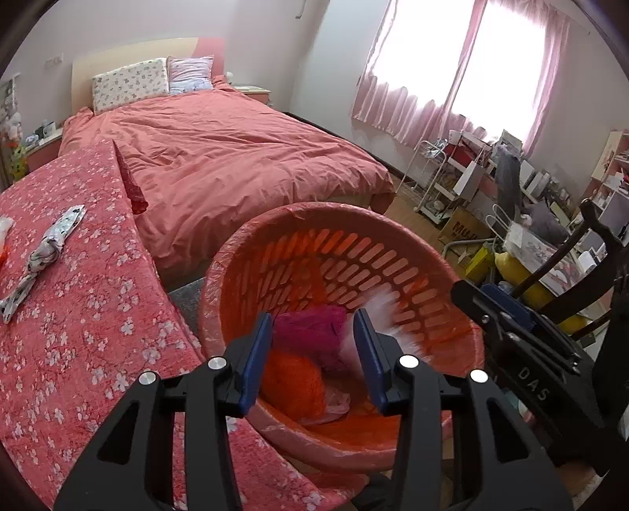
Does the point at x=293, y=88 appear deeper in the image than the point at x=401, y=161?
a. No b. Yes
b. Yes
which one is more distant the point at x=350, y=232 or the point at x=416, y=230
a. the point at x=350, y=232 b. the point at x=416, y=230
b. the point at x=416, y=230
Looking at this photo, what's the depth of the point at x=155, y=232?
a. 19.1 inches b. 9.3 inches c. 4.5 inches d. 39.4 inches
a. 19.1 inches
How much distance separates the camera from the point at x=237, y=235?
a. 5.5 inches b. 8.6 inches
b. 8.6 inches
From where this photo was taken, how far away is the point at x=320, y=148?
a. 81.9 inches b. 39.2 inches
b. 39.2 inches
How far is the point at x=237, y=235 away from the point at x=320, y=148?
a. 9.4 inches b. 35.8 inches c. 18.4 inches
b. 35.8 inches
